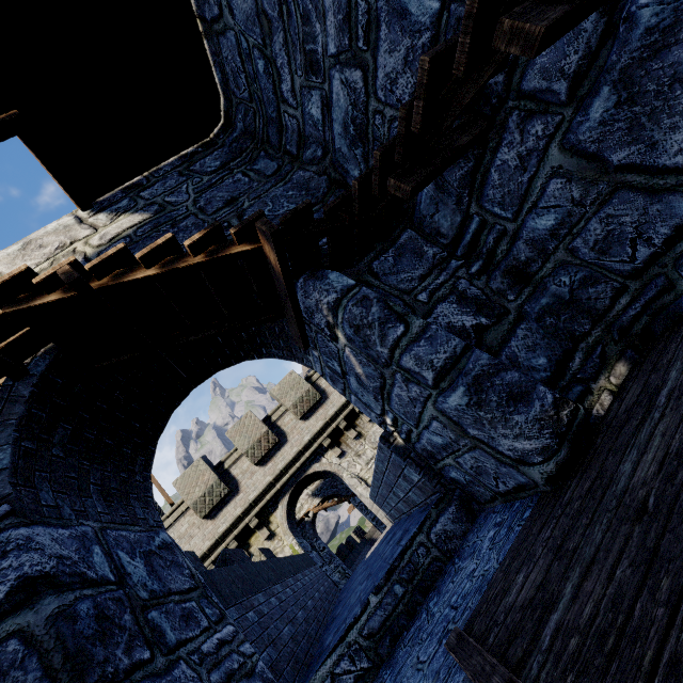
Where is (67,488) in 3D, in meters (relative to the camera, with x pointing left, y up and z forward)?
(2.53, -1.35, 3.15)

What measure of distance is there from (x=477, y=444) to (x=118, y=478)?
3939mm

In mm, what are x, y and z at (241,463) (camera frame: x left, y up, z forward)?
(4034, -4939, 13805)

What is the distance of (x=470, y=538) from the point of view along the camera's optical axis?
149 inches

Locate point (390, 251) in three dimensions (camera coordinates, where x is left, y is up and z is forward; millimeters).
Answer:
(-535, 994, 3764)

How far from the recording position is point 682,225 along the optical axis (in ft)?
7.56

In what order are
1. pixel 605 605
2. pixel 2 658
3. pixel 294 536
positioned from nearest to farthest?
pixel 605 605 → pixel 2 658 → pixel 294 536

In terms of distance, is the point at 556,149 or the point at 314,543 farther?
the point at 314,543

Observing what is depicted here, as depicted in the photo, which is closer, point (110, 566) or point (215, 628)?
point (110, 566)

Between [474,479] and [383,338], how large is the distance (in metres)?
1.94

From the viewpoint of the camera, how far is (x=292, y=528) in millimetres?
13688

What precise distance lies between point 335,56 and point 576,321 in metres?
3.35

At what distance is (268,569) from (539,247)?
284 inches

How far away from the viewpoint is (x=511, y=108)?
99.7 inches

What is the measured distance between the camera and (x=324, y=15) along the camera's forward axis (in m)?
3.04

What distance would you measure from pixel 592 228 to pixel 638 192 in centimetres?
38

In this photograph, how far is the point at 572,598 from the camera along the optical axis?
159 centimetres

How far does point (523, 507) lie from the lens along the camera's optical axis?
300 centimetres

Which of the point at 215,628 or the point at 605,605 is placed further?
the point at 215,628

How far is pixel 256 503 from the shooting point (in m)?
13.1

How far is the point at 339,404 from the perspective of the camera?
583 inches

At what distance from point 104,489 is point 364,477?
11.4 metres

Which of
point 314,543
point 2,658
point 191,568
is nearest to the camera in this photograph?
point 2,658
